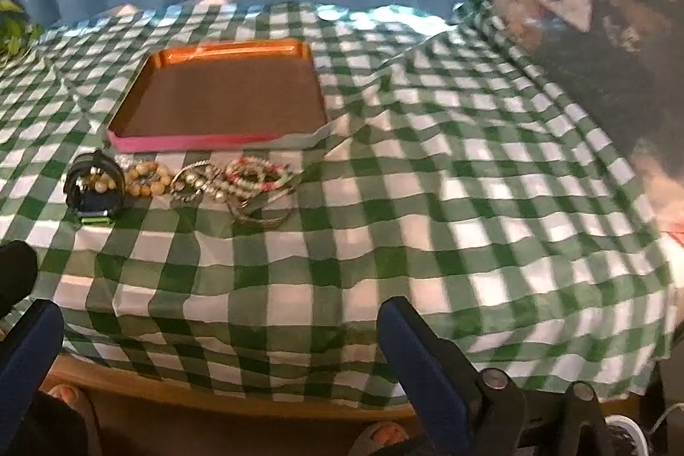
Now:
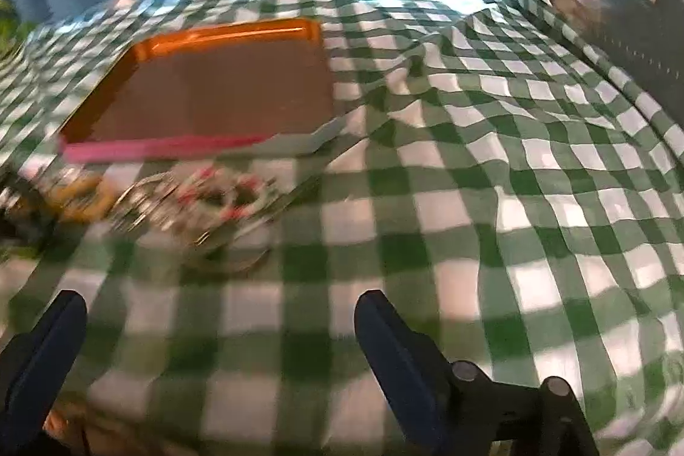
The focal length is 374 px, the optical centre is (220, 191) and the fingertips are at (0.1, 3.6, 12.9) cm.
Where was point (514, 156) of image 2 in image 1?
[456, 151]
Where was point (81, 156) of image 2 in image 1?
[129, 147]
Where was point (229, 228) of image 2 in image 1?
[263, 197]
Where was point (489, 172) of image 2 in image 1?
[436, 161]
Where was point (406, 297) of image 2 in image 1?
[382, 236]
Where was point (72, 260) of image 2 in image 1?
[144, 224]
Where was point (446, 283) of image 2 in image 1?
[408, 228]
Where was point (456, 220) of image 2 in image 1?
[413, 191]
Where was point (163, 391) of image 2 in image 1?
[235, 300]
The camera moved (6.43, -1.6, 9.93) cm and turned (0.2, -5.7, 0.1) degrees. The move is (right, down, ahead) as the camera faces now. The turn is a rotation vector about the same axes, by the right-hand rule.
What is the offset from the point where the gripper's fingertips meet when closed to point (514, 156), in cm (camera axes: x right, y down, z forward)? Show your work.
Same point in image 1: (456, 151)
Lens distortion: too large to triangulate
Depth: about 21.7 cm
Right of the camera: about 22.2 cm
Down from the camera: about -2.6 cm
From the fingertips = (right, down, depth) - fingertips = (22.2, -2.6, 21.7) - (0.1, 3.6, 12.9) = (22.1, -6.2, 8.8) cm
Is that point where the fingertips would close? no
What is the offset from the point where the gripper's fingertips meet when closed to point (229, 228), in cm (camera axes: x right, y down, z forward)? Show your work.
Same point in image 1: (263, 197)
Lens distortion: small
Without the rotation = (263, 197) rotated by (-0.2, 5.7, -0.1) degrees = (301, 198)
Shift in x = 301 - 229 = 72 px
Pixels from centre = 301 - 220 = 81 px
Depth = (focal length * move right - pixels from centre * move ahead) / shift = (374 * 6.43 - 81 * 9.93) / 72 = (2404.82 - 804.33) / 72 = 1600.49 / 72 = 22.2 cm
Right of the camera = (x - centre x) * depth / focal length = (229 - 220) * 22.2 / 374 = 0.5 cm
Down from the camera = (y - centre y) * depth / focal length = (228 - 191) * 22.2 / 374 = 2.2 cm
From the fingertips = (right, down, depth) - fingertips = (0.5, 2.2, 22.2) - (0.1, 3.6, 12.9) = (0.4, -1.4, 9.3) cm
Is that point where the fingertips would close? no
